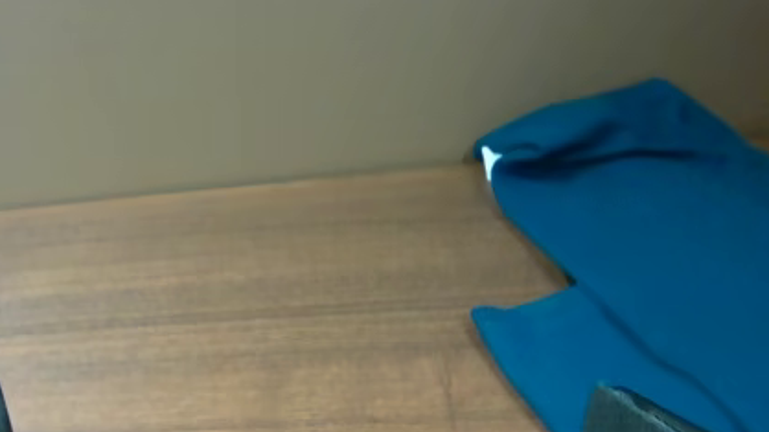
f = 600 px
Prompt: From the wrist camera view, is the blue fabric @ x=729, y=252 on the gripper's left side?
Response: no

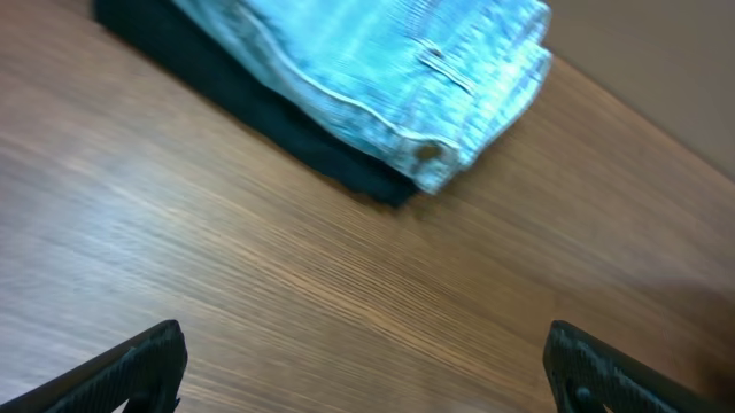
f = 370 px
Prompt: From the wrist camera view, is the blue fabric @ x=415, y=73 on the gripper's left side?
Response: no

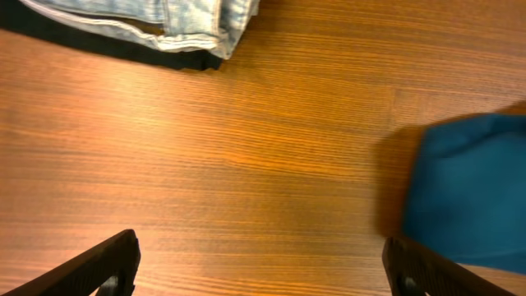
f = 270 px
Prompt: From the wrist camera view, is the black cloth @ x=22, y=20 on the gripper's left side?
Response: yes

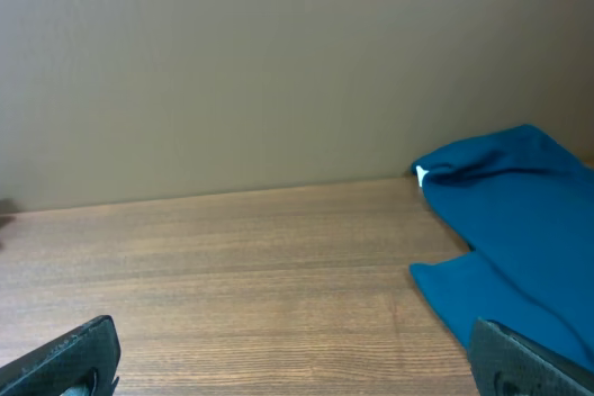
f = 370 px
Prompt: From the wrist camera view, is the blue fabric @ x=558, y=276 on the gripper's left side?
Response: no

